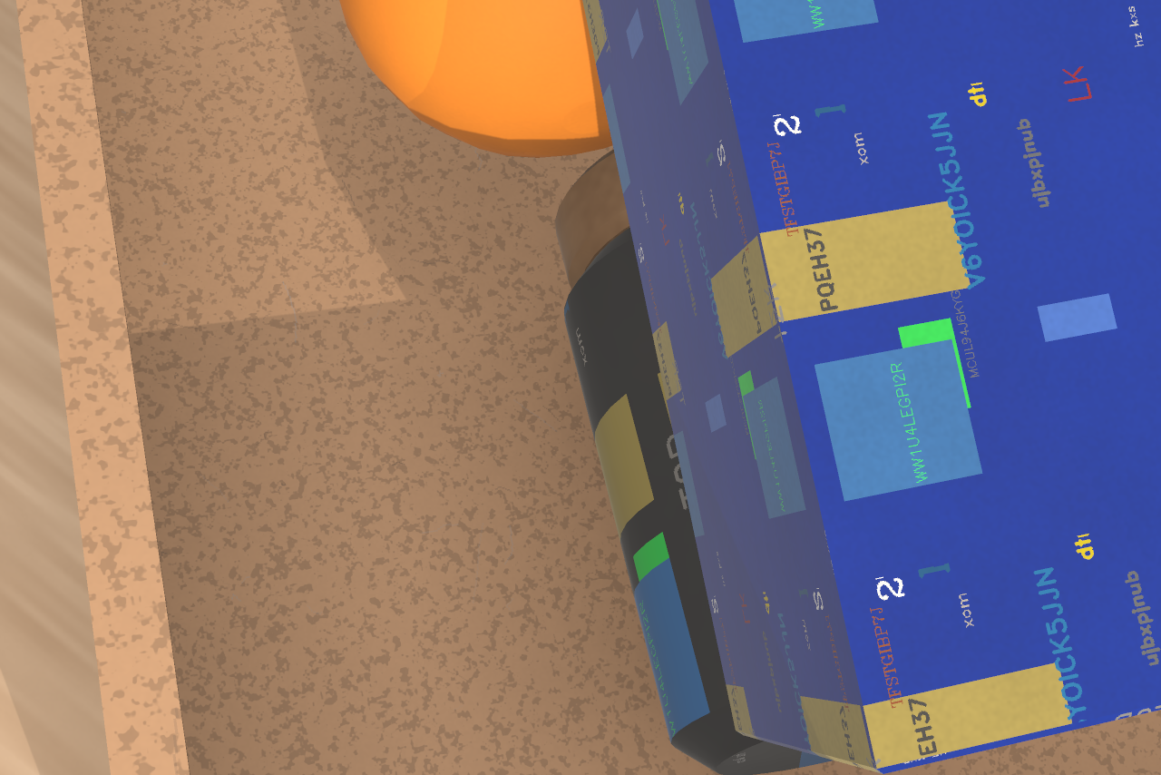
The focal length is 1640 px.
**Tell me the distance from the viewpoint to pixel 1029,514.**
Roughly 17.5 cm.

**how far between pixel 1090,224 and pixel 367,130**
Roughly 18.7 cm.

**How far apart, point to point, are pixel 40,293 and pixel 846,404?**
Roughly 18.9 cm.

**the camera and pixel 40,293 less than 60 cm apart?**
Yes.

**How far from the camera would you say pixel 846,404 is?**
Roughly 17.4 cm.

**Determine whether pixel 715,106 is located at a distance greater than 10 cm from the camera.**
Yes.

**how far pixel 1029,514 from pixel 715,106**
Roughly 5.6 cm.

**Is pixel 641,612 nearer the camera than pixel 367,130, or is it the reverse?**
Pixel 641,612.

